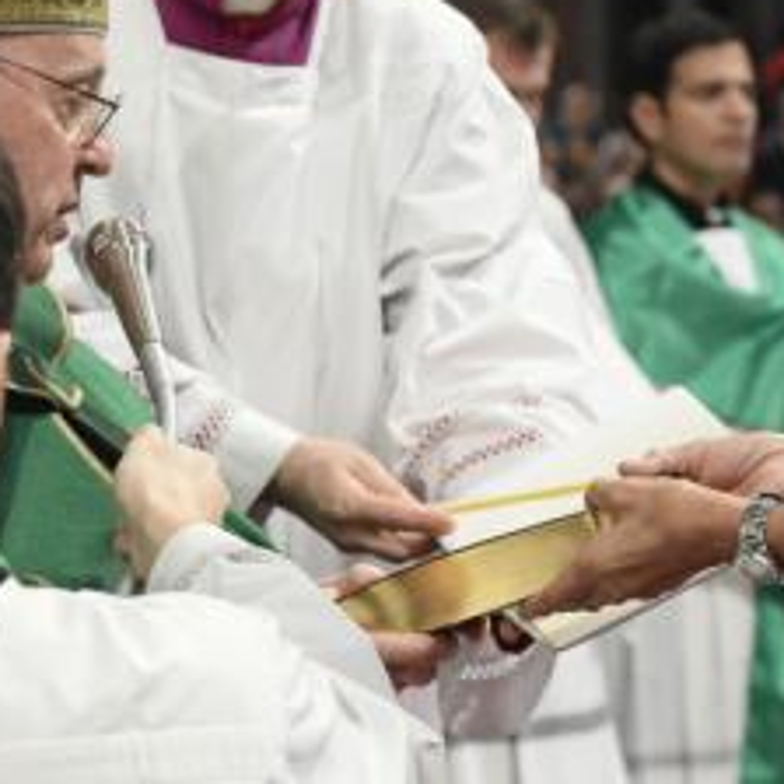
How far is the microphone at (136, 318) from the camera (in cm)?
298.6
